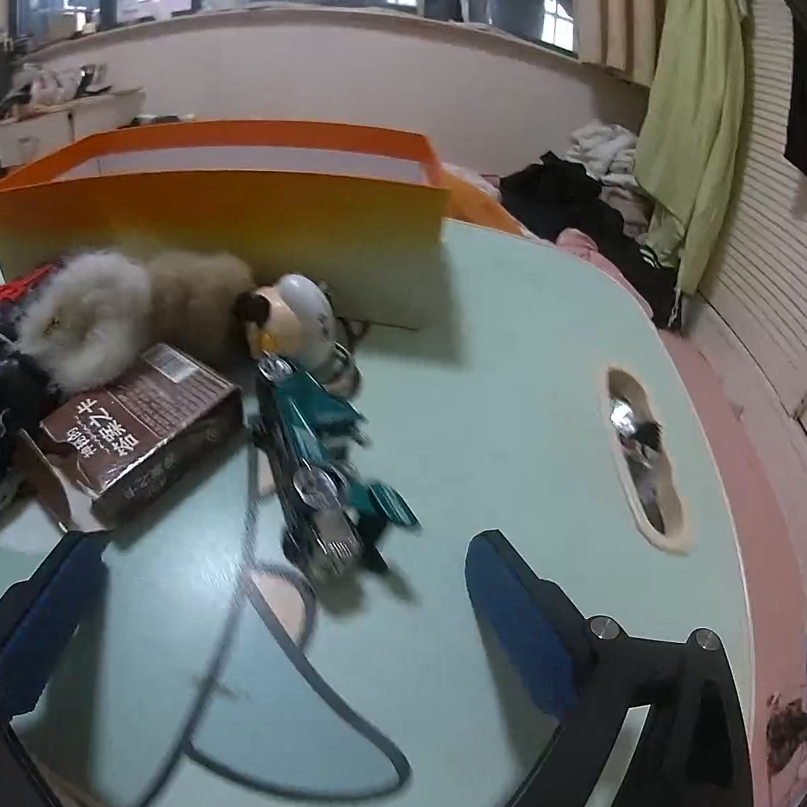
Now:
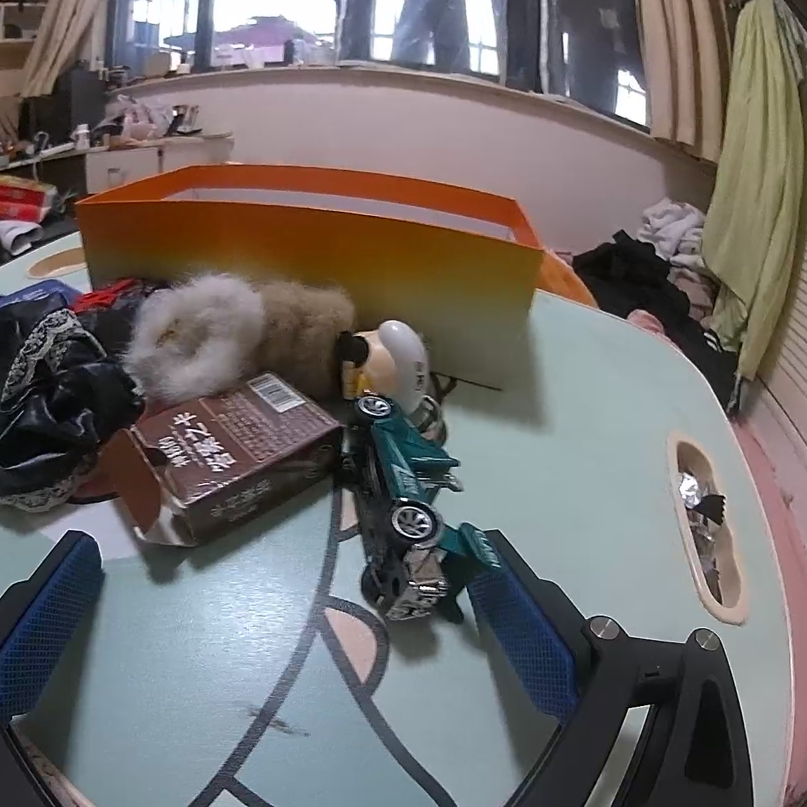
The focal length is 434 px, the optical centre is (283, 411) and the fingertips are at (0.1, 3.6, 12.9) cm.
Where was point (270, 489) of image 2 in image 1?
[177, 460]
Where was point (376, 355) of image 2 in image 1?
[277, 312]
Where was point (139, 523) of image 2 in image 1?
[59, 516]
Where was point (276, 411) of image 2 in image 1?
[172, 382]
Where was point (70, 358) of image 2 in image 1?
out of view
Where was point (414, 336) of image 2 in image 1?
[314, 289]
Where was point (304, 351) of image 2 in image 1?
[195, 321]
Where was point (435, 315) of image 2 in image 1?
[342, 261]
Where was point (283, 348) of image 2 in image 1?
[175, 319]
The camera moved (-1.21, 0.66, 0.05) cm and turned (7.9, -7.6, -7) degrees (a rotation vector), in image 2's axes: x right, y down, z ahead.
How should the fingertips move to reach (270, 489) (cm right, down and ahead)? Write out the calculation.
In image 1: (177, 460)
Lens distortion: small
Corrected for the turn = (177, 460) rotated by (-7.9, 7.6, 7) degrees = (226, 510)
Disparity in x = 226 − 270 = -44 px
Pixels from centre = 226 − 283 = -57 px
Depth = (focal length × move right − pixels from centre × move ahead) ÷ disparity = (434 × (-1.21) − (-57) × 0.05) ÷ (-44) = (-525.14 − (-2.85)) ÷ (-44) = -522.29 ÷ (-44) = 11.9 cm
Right of the camera = (x − centre x) × depth ÷ focal length = (270 − 283) × 11.9 ÷ 434 = -0.4 cm
Down from the camera = (y − centre y) × depth ÷ focal length = (489 − 411) × 11.9 ÷ 434 = 2.1 cm
Offset = (right, down, depth) − fingertips = (-0.4, 2.1, 11.9) − (0.1, 3.6, 12.9) = (-0.5, -1.5, -1.0) cm
Between the fingers? maybe
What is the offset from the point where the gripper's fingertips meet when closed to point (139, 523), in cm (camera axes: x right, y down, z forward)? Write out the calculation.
In image 1: (59, 516)
Lens distortion: too large to triangulate
Depth ≈ 11.4 cm
Right of the camera ≈ -4.1 cm
Down from the camera ≈ 3.1 cm
Offset = (right, down, depth) − fingertips = (-4.1, 3.1, 11.4) − (0.1, 3.6, 12.9) = (-4.2, -0.5, -1.5) cm
Between the fingers? maybe
